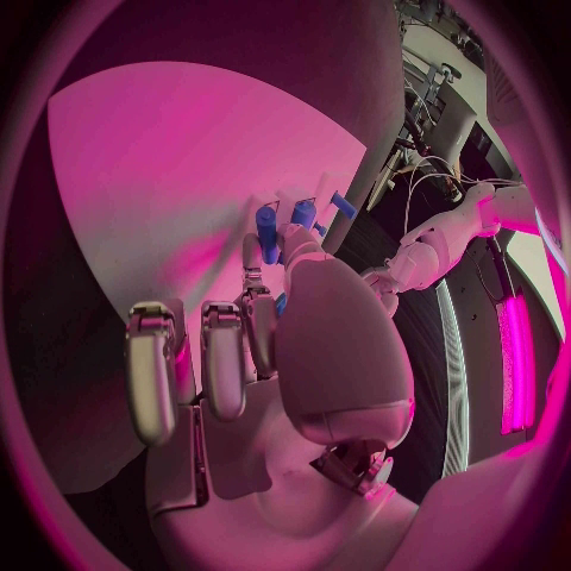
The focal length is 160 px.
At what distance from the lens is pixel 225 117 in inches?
2.44

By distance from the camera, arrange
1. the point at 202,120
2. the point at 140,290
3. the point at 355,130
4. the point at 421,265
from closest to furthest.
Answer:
the point at 202,120 < the point at 140,290 < the point at 355,130 < the point at 421,265

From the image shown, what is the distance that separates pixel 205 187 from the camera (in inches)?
3.11

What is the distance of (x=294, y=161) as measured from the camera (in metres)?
0.12

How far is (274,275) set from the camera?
249mm

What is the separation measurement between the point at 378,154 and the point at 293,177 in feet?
1.36

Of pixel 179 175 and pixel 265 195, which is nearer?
pixel 179 175

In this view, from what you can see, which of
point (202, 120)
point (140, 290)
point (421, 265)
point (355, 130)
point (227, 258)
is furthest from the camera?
point (421, 265)

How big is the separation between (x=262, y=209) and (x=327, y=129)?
10.4cm

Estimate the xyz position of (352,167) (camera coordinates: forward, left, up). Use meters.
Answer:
(0.243, -0.130, 0.171)

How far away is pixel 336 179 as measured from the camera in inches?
8.11

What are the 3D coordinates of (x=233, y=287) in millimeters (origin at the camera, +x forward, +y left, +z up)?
(171, 52, -2)

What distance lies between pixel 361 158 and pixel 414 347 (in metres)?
2.10

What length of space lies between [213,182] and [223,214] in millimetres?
23

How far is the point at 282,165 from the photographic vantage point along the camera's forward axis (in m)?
0.12

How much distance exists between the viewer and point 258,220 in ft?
0.36

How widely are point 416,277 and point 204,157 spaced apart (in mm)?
395

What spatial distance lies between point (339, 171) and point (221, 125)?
201 mm

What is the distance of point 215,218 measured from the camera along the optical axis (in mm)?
99

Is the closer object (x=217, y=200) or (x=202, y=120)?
(x=202, y=120)

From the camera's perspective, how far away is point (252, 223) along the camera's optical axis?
0.13 metres

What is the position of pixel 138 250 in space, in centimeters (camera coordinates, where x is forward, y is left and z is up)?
(6.4, 7.6, 1.5)
